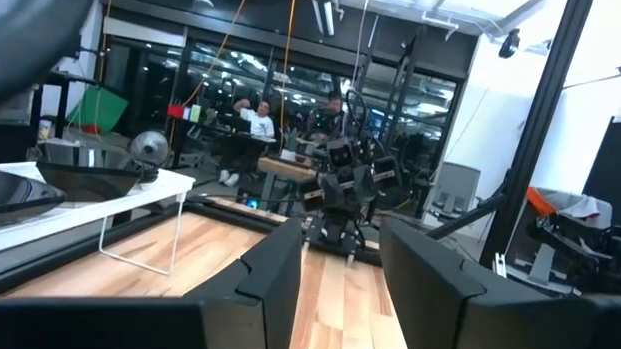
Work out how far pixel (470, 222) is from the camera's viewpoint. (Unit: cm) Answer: About 73.9 cm.
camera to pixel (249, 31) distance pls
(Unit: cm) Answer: About 459.5 cm.
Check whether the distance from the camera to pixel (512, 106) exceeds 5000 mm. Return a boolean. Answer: False
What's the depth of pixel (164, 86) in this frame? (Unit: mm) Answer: About 4692 mm.
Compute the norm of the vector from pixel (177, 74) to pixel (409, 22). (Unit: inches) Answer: About 132.1 in.
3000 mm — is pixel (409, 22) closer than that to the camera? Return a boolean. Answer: False
